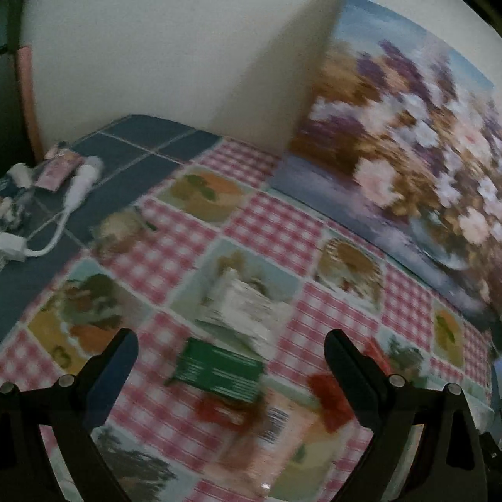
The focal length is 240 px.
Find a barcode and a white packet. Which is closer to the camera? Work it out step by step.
Barcode: at (273, 427), depth ≈ 15.8 cm
White packet: at (246, 309), depth ≈ 23.4 cm
Compare the depths: 15.8 < 23.4
Closer: barcode
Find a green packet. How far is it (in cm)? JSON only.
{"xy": [219, 371], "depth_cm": 18.9}
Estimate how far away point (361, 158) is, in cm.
29.1
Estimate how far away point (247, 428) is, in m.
0.174
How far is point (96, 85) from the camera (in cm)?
50.3
